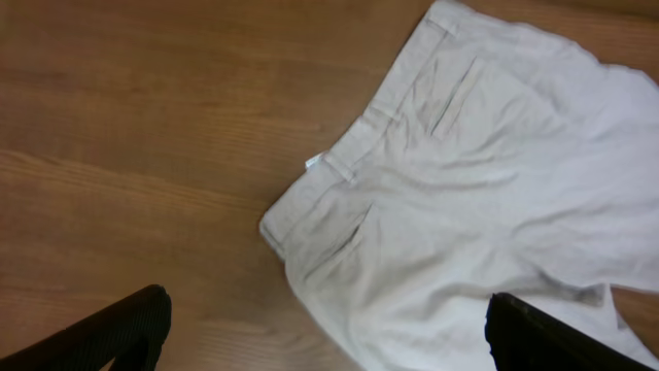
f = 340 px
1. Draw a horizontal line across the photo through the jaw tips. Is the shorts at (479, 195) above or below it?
above
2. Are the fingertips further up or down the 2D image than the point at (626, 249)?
down
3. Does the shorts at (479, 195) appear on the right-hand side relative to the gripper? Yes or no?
yes
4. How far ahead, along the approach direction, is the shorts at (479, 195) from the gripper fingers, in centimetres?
approx. 34.2cm
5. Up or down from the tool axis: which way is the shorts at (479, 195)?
down
